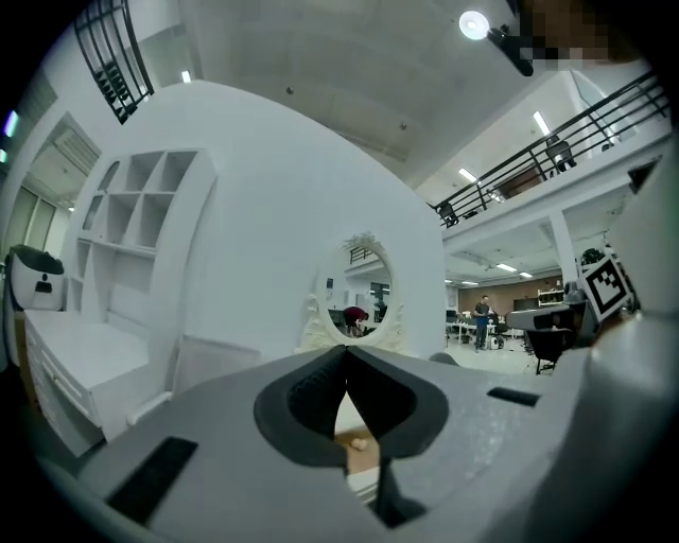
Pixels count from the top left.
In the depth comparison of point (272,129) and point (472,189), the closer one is point (272,129).
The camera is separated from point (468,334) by 472cm.
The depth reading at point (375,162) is 125cm.
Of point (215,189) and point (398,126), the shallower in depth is point (215,189).
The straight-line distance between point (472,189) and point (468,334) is 489cm.
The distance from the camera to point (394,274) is 105cm.
